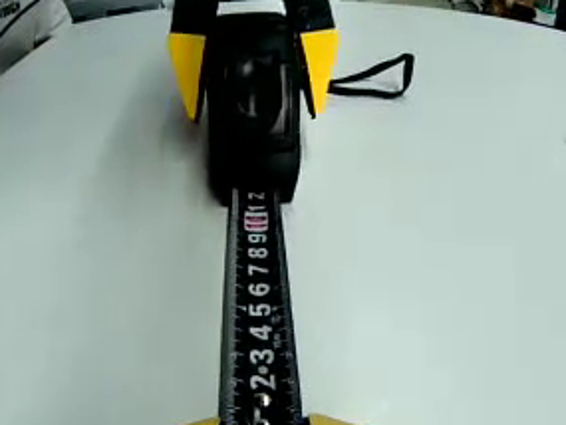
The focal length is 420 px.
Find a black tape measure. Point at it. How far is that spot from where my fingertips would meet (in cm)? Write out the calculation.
Where the fingertips would meet: at (281, 413), depth ≈ 12.5 cm
Black tape measure: at (259, 396), depth ≈ 12.3 cm
Forward = object depth - fingertip depth = 12.3 - 12.5 = -0.2 cm
Right of the fingertips ≈ -0.7 cm
Down from the fingertips ≈ -0.8 cm
Straight-line distance = sqrt(forward^2 + right^2 + down^2) = sqrt((-0.2)^2 + (-0.7)^2 + (-0.8)^2) = 1.1 cm
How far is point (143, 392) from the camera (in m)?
0.134
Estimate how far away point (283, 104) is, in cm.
18.3
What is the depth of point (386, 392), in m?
0.132
